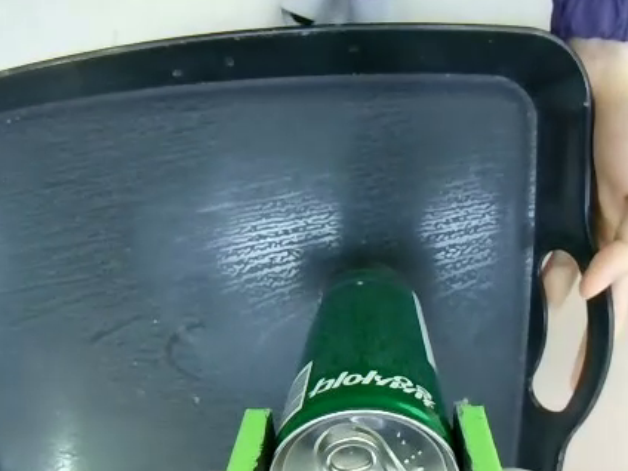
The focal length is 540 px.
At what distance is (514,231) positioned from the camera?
0.912 ft

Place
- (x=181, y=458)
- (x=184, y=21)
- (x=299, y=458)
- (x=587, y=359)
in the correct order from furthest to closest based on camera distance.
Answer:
(x=184, y=21)
(x=181, y=458)
(x=587, y=359)
(x=299, y=458)

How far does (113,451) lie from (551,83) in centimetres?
35.1

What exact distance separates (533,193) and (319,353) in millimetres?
174

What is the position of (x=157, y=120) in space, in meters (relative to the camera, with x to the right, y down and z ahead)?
(-0.089, -0.065, 0.293)

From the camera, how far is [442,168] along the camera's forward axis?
0.278 meters

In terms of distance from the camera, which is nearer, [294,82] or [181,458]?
[294,82]

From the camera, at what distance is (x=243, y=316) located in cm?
30.4

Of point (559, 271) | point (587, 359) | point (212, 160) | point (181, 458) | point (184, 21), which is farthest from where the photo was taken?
point (184, 21)

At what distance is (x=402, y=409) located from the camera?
11.4cm

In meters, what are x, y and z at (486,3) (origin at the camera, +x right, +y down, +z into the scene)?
(0.399, -0.564, 1.170)

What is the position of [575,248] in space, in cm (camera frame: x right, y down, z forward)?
(13.0, 0.5, 24.8)

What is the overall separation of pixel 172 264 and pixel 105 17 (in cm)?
124.3

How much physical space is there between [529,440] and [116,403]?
10.19 inches

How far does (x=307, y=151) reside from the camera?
0.286m

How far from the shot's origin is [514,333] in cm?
28.7

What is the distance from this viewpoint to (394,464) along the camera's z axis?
0.372ft

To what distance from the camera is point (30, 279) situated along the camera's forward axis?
0.316m

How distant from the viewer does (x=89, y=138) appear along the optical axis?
0.980ft

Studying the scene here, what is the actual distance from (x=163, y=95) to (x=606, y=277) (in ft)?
0.812

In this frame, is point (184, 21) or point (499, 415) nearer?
point (499, 415)

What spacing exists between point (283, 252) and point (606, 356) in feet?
0.580
